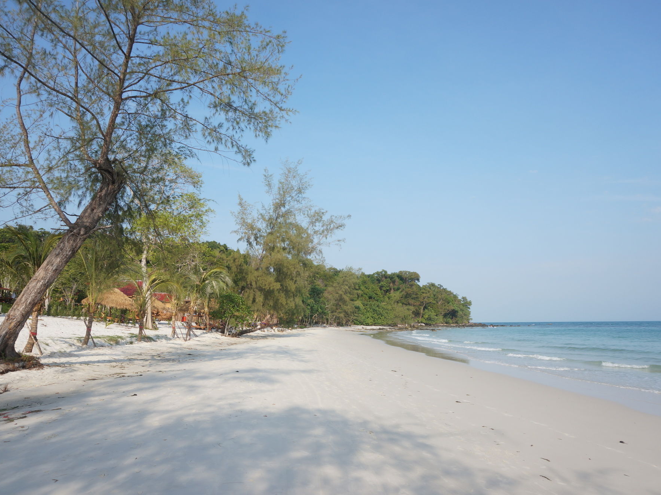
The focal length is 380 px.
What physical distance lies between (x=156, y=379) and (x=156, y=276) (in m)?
7.54

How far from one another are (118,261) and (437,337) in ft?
119

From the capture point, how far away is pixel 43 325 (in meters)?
13.6

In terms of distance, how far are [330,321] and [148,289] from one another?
48649 millimetres

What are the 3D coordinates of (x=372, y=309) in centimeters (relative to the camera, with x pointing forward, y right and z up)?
(6764, 752, -1122)

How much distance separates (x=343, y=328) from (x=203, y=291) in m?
40.5

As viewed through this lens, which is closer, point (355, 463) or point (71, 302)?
point (355, 463)

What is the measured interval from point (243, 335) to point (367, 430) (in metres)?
19.9

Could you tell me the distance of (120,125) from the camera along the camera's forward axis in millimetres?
8037

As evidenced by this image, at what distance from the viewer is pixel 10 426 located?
3934 millimetres

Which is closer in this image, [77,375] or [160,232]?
[77,375]

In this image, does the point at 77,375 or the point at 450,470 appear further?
the point at 77,375

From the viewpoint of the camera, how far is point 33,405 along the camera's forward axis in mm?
4864

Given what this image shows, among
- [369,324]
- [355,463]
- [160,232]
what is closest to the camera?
[355,463]

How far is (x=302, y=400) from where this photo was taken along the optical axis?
5.74m

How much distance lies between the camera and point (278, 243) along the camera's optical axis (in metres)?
22.6

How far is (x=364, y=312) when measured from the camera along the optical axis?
217 ft

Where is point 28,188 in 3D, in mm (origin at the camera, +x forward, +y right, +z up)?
(7715, -5955, 1165)

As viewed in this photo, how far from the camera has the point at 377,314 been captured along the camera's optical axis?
68478 mm

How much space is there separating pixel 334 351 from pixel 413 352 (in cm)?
469

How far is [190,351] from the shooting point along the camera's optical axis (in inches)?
506

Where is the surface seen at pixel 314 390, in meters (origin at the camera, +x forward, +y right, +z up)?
(6.58, -0.27, -2.47)

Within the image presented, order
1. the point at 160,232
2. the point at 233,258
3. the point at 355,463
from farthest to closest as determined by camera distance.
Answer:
the point at 233,258
the point at 160,232
the point at 355,463
